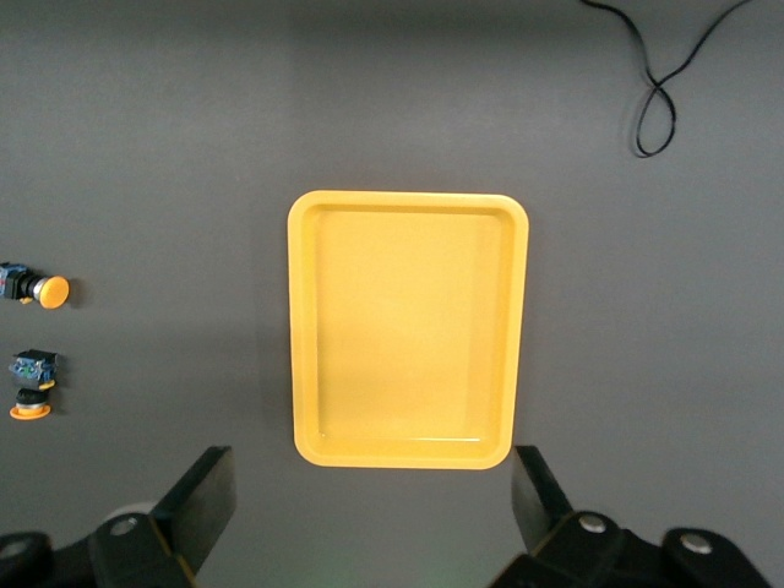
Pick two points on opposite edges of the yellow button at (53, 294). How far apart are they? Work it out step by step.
Physical size ~ 3.9 cm
Edge pixels: (49, 308), (59, 277)
Size in the image = sqrt((59 - 49)**2 + (308 - 277)**2) = 33 px
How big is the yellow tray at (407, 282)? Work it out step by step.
Physical size ~ 33.1 cm
Edge pixels: (402, 467), (408, 194)
Size in the image = sqrt((408 - 402)**2 + (467 - 194)**2) = 273 px
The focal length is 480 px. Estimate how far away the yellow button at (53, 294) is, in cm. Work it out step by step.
Depth = focal length * physical size / size in the image = 480 * 3.9 / 33 = 56.7 cm
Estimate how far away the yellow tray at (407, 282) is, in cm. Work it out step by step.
Depth = focal length * physical size / size in the image = 480 * 33.1 / 273 = 58.2 cm
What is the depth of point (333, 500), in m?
0.62
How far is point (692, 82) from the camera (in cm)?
50.9
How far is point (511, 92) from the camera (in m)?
0.51
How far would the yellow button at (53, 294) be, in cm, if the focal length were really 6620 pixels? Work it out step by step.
Depth = focal length * physical size / size in the image = 6620 * 3.9 / 33 = 782.4 cm
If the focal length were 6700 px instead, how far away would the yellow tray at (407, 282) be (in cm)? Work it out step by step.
Depth = focal length * physical size / size in the image = 6700 * 33.1 / 273 = 812.3 cm
